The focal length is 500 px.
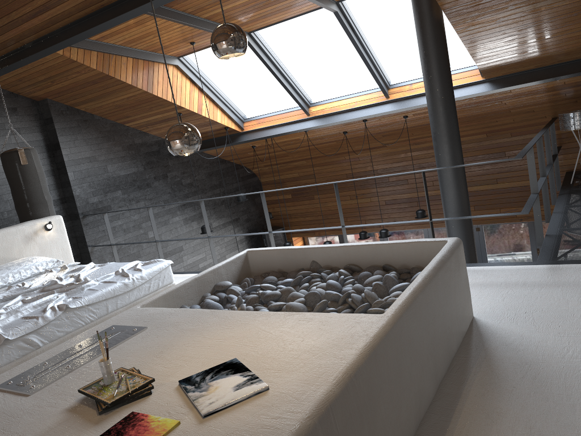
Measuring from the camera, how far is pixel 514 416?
235cm

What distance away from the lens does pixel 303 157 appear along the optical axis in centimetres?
1006

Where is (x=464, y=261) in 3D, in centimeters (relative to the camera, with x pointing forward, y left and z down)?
(340, -118, 30)

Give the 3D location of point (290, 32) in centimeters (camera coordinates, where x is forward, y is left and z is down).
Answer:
(663, 0, -243)

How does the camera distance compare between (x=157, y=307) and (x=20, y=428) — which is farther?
(x=157, y=307)

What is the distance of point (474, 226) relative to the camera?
31.3 ft

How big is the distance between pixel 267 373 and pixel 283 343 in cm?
26

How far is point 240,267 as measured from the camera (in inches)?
167

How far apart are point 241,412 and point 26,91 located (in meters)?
6.57

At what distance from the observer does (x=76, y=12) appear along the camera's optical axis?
4.91 meters

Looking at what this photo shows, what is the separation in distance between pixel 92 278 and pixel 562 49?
215 inches

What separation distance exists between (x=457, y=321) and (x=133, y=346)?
6.30 feet

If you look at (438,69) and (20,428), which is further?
(438,69)

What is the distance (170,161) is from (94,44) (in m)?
3.06

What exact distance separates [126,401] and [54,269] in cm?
329

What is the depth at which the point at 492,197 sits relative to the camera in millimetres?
8820

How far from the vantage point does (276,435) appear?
5.18 feet

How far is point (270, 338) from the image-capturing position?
235 centimetres

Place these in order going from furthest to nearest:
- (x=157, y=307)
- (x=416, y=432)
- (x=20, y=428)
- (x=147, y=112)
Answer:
1. (x=147, y=112)
2. (x=157, y=307)
3. (x=416, y=432)
4. (x=20, y=428)

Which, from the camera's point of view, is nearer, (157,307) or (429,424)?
(429,424)

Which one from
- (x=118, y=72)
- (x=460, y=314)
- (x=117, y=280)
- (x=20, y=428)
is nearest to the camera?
(x=20, y=428)

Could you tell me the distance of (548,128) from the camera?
6.46 metres

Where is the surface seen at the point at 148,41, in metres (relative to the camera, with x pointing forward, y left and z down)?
(6.43, 1.81, -2.25)
